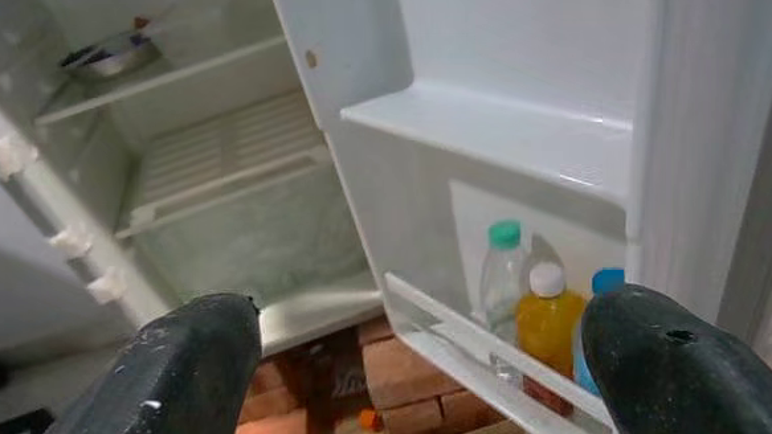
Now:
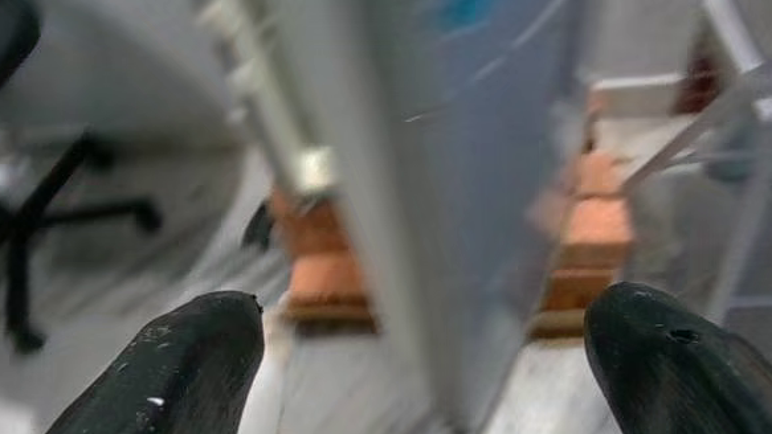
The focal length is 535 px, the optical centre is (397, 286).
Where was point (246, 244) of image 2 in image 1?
out of view
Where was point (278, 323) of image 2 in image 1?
out of view
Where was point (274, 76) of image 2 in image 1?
[137, 276]
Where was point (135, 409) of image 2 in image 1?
on the gripper
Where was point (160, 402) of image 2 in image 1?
on the gripper
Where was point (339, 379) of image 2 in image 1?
out of view
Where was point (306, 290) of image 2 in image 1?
out of view
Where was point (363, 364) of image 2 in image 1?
out of view
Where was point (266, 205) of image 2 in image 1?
hidden
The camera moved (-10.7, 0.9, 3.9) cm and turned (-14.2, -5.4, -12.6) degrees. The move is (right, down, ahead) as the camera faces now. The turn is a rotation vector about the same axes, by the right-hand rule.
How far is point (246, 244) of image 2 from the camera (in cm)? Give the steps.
Match in image 1: out of view, so can't triangulate
Estimated depth ≈ 111.4 cm
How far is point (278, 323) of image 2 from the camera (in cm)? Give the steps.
Match in image 1: out of view, so can't triangulate
Estimated depth ≈ 98.9 cm
